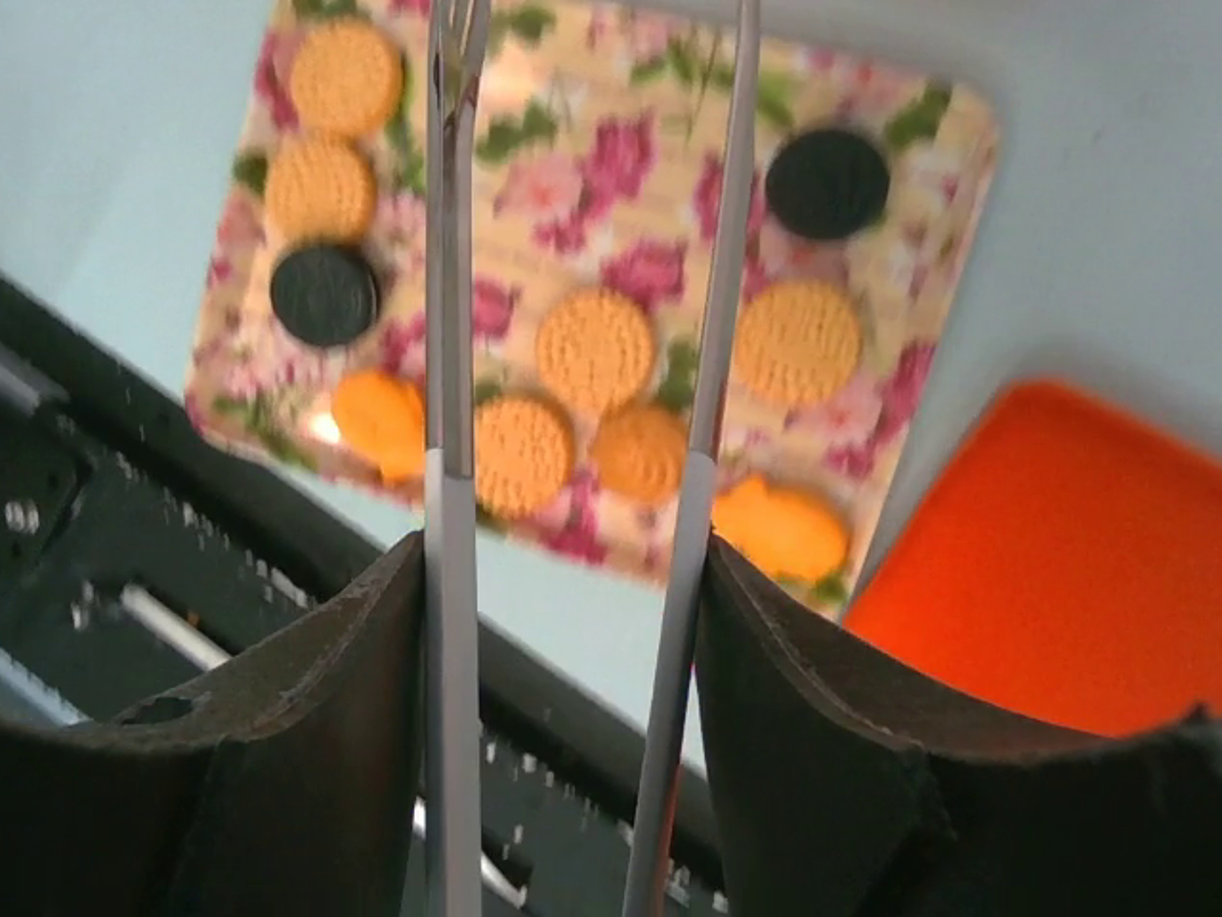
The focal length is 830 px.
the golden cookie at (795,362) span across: 4.7 centimetres
